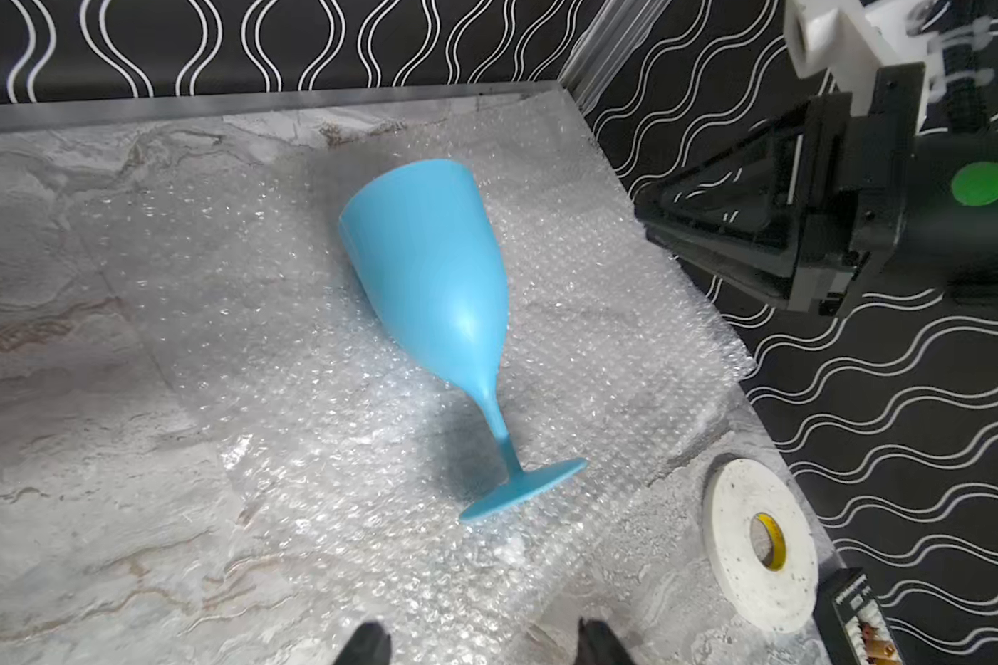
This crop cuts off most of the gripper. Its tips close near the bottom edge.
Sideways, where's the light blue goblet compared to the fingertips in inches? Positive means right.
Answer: -1.3
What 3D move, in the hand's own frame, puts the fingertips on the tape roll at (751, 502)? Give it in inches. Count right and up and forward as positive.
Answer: 8.4, -6.5, 9.6
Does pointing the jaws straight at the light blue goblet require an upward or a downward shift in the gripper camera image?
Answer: up
